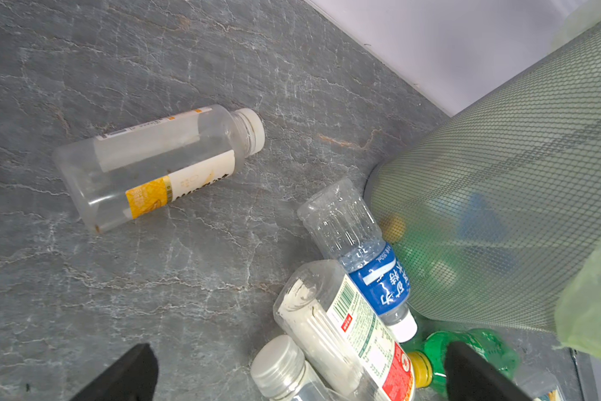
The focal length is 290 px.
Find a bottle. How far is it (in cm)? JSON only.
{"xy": [129, 170], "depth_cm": 18.9}
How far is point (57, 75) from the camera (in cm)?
23.2
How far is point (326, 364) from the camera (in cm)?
23.0
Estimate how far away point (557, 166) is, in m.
0.193
